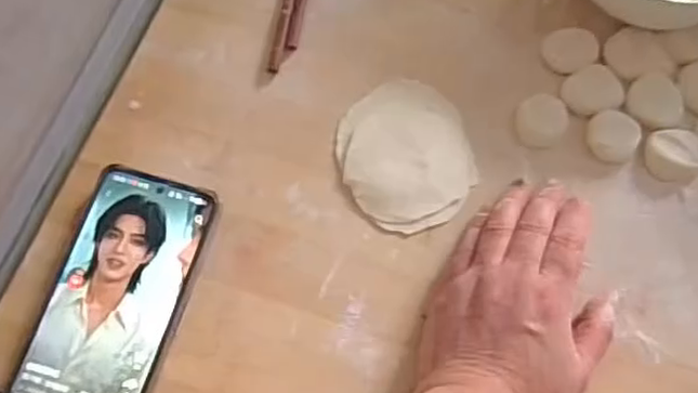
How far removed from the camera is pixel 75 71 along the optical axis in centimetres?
47.1

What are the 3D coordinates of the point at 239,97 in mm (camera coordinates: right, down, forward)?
(-70, -63, 453)

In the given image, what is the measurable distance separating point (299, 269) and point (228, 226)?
1.96 inches

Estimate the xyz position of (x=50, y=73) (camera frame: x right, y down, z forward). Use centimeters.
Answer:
(-19.7, -8.1, 47.3)

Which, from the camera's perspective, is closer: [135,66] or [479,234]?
[479,234]

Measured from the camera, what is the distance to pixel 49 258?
42.4 cm

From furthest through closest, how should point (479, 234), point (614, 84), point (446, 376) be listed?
point (614, 84) > point (479, 234) > point (446, 376)

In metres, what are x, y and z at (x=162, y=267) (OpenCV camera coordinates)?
(-0.106, 0.041, 0.403)

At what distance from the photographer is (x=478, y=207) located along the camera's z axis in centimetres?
41.2

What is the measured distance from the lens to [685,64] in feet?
1.425

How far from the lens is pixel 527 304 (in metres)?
0.352

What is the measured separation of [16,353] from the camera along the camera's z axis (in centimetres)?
40.5

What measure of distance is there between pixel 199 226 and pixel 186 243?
0.039ft

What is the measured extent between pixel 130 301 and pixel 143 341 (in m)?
0.025

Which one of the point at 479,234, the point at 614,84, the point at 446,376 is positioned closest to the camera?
the point at 446,376

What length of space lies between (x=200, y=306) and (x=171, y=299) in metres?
0.017

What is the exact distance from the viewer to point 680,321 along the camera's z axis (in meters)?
0.384

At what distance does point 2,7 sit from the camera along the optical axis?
19.50 inches

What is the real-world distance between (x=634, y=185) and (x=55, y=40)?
388 millimetres

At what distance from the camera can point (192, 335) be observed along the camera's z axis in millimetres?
397

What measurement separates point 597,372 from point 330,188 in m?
0.187

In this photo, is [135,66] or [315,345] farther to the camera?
[135,66]
